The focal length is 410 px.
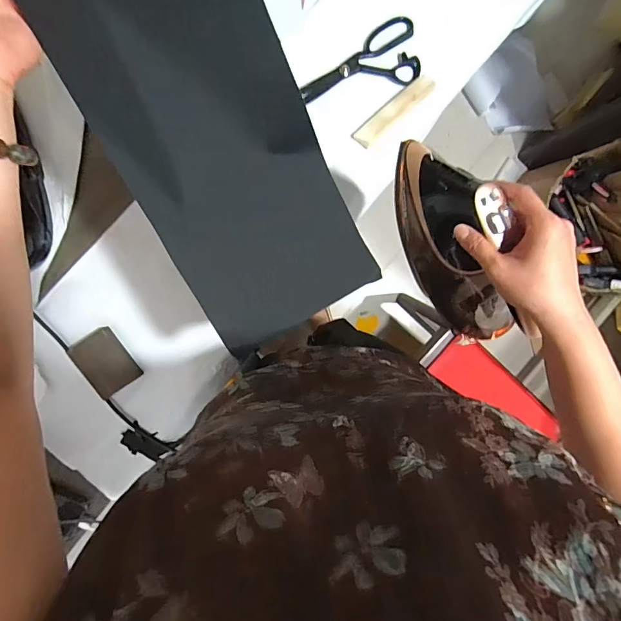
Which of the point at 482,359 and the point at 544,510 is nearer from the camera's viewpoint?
the point at 544,510

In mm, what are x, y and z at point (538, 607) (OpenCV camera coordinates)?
(93, 121, 166)

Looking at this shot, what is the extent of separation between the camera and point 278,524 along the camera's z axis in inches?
8.00

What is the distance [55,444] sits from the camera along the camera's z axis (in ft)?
2.203

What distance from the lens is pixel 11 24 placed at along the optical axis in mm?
297

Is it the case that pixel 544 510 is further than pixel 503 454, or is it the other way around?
pixel 503 454

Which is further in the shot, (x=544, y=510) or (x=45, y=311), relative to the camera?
(x=45, y=311)

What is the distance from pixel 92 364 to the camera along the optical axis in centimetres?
64.9

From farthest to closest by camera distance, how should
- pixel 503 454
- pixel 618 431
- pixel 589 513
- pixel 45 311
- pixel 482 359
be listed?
pixel 482 359, pixel 45 311, pixel 618 431, pixel 503 454, pixel 589 513

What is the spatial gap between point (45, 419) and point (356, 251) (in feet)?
1.929

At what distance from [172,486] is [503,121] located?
1.557 meters

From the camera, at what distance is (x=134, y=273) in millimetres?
659

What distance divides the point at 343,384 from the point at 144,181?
0.840 ft

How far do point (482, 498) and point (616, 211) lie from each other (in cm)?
133.0

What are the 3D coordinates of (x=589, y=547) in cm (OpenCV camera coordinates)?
(12.9, 11.0, 18.9)

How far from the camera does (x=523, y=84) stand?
1.391m

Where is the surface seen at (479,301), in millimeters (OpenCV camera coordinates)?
(209, -11, 505)

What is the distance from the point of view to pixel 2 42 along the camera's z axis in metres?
0.287

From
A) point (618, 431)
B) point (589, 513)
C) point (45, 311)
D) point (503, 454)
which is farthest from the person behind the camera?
point (45, 311)

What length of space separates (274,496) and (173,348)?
0.514 m

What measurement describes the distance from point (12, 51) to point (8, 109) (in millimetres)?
42

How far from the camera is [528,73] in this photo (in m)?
1.375

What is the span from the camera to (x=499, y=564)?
18.1 centimetres
